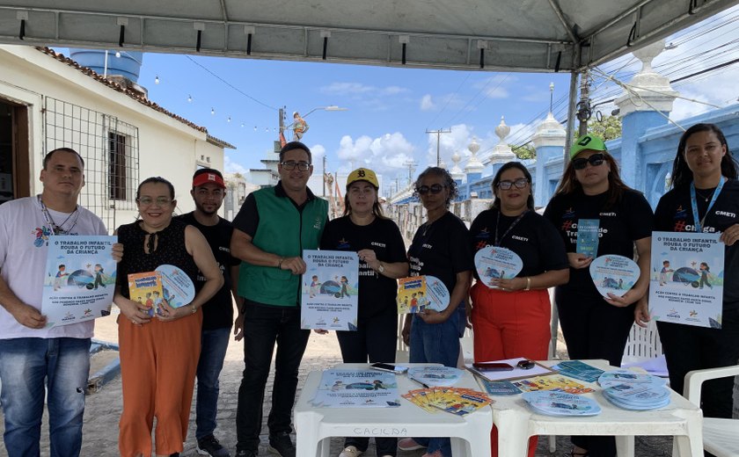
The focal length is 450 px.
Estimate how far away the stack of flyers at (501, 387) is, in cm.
191.2
